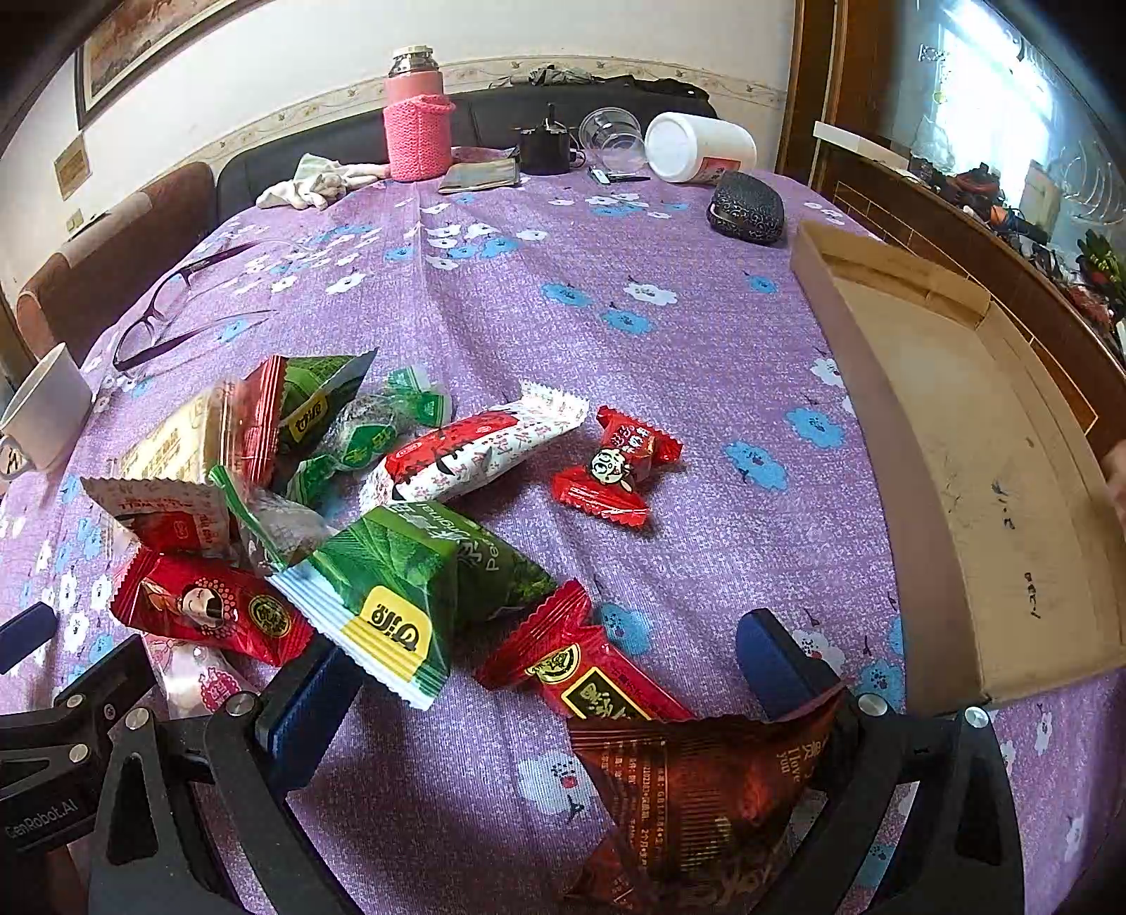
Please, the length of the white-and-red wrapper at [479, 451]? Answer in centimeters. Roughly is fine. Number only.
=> 8
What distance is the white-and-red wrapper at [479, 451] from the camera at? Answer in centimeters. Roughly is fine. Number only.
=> 13
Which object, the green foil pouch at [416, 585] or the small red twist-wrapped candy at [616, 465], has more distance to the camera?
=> small red twist-wrapped candy
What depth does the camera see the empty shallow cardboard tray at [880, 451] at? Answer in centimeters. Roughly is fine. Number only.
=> 14
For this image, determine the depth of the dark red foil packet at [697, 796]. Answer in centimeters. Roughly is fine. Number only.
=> 6
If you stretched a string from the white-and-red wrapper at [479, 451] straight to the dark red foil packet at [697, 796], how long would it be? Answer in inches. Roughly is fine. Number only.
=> 4
